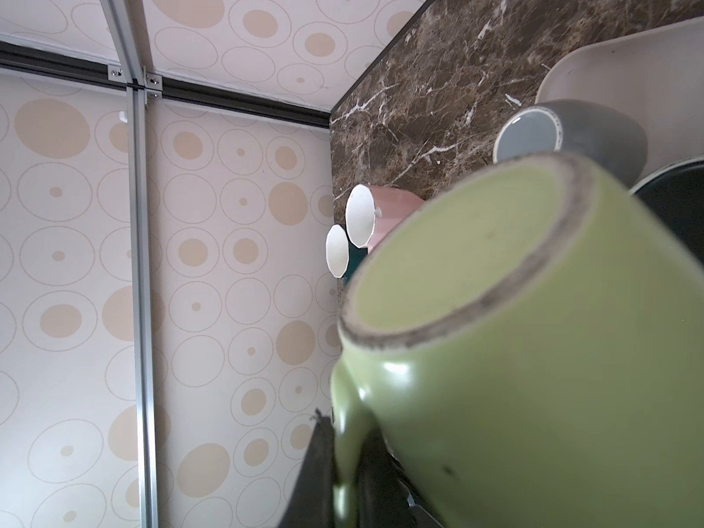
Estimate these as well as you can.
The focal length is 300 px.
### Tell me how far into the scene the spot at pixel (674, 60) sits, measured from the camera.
222 millimetres

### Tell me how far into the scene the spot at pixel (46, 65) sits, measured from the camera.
521 millimetres

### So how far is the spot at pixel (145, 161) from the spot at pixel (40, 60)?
212 millimetres

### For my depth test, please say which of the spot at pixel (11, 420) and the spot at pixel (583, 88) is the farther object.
the spot at pixel (11, 420)

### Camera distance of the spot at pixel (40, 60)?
516 millimetres

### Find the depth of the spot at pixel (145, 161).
595 millimetres

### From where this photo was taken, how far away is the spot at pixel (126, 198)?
591 millimetres

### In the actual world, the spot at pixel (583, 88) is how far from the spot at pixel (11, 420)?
925 millimetres

